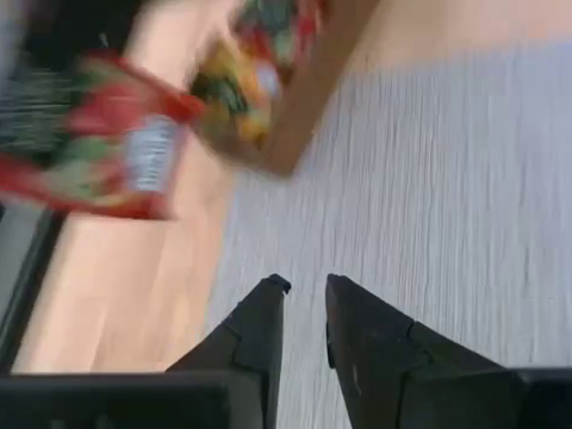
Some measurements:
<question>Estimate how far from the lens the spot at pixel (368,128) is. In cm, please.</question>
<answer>Roughly 31.0 centimeters.</answer>
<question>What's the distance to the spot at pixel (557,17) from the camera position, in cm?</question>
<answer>The depth is 28.3 centimeters.</answer>
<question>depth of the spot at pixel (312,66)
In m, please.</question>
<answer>Its depth is about 0.321 meters.</answer>
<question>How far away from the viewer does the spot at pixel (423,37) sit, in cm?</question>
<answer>32.2 centimeters.</answer>
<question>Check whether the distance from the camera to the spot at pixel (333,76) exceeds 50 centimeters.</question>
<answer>No</answer>
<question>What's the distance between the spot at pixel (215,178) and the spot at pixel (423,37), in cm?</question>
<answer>Somewhere around 21.3 centimeters.</answer>
